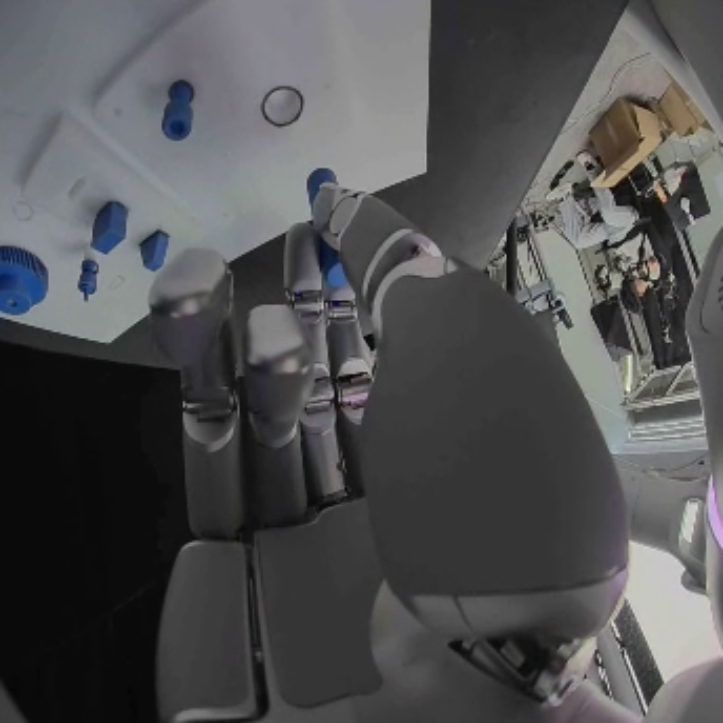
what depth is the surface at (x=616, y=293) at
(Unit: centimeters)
187.3 centimeters
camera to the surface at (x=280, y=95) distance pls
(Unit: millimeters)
112 millimeters
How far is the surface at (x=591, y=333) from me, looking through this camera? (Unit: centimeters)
234.7 centimeters
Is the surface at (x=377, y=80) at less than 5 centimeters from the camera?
no
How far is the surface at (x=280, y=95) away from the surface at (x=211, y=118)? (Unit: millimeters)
36 millimeters
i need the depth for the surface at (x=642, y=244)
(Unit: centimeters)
147.5 centimeters
